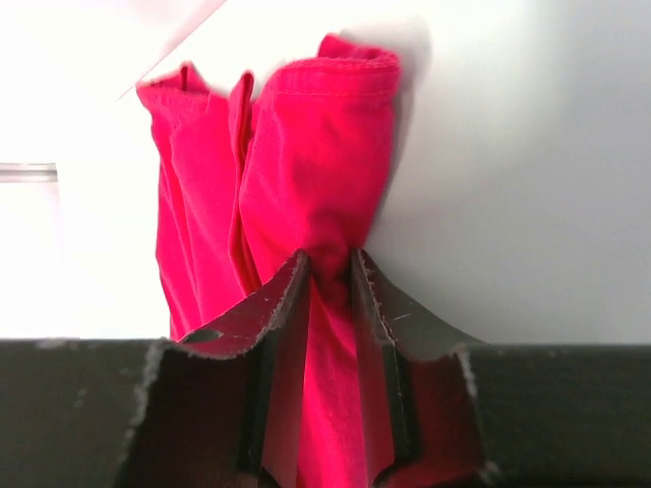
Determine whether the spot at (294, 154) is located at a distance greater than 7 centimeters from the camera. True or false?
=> True
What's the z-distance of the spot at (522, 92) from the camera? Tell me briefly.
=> Depth: 12.5 centimeters.
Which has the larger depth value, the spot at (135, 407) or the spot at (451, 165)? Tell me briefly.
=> The spot at (451, 165) lies farther out.
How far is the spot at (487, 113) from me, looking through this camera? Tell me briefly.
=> Roughly 13.3 centimeters.
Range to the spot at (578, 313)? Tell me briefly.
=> 11.7 centimeters from the camera.
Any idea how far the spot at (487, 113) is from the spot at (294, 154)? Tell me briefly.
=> About 7.3 centimeters.
